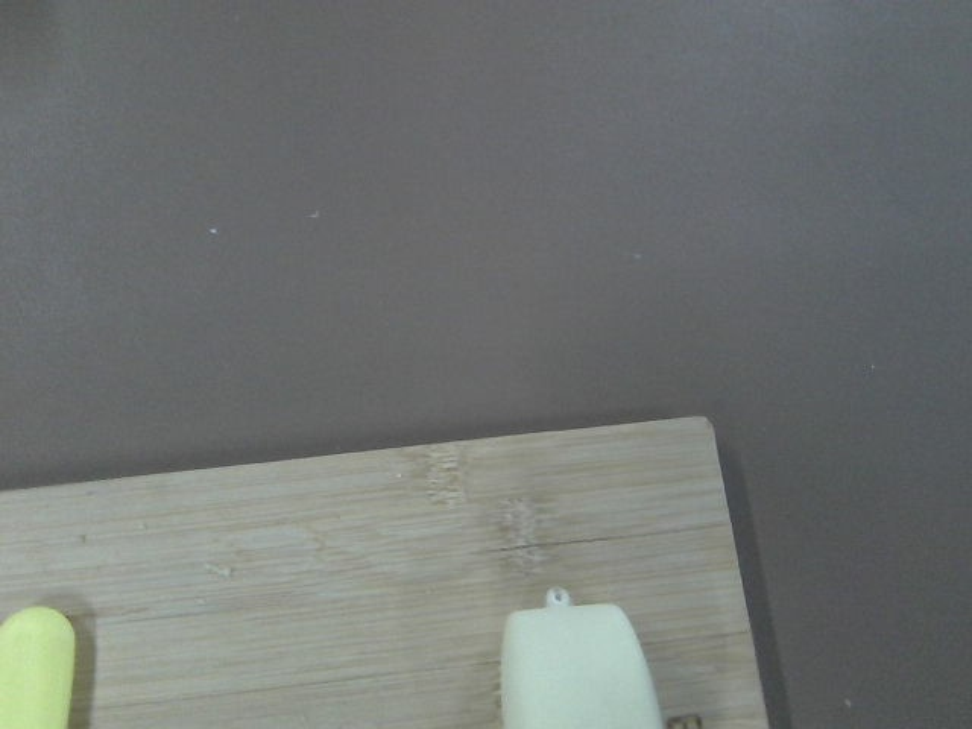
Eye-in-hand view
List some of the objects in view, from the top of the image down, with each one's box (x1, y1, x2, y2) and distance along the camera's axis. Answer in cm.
1. wooden cutting board: [0, 419, 767, 729], 20.6 cm
2. pale green plastic object: [501, 588, 662, 729], 17.4 cm
3. yellow-green plastic handle: [0, 606, 74, 729], 19.4 cm

